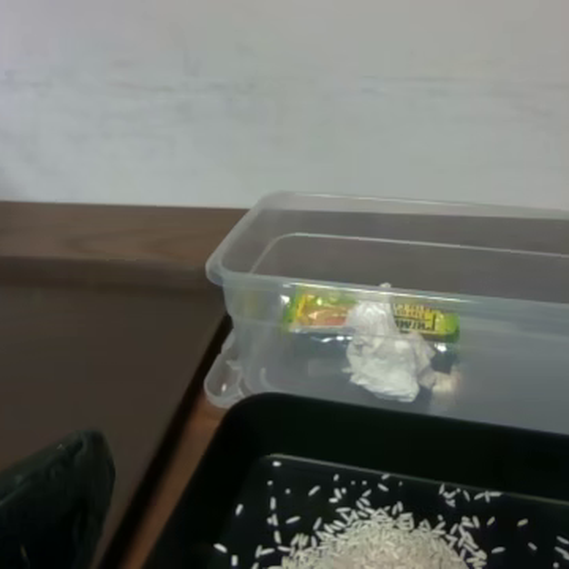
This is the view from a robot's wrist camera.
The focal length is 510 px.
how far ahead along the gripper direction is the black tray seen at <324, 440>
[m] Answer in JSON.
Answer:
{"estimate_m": 0.153}
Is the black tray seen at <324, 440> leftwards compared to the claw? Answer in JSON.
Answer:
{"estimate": true}
